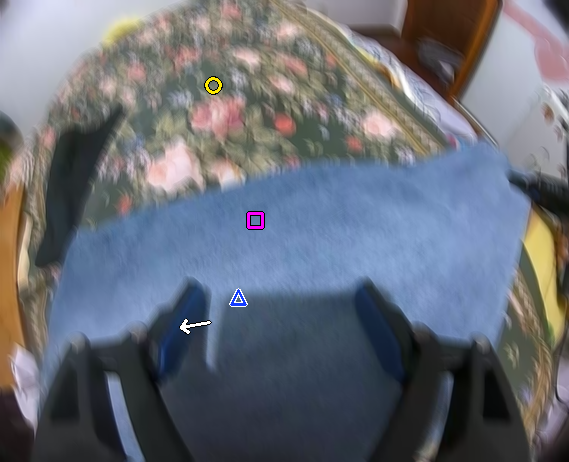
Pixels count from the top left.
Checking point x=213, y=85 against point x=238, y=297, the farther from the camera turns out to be point x=213, y=85.
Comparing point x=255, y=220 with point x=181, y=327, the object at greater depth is point x=255, y=220.
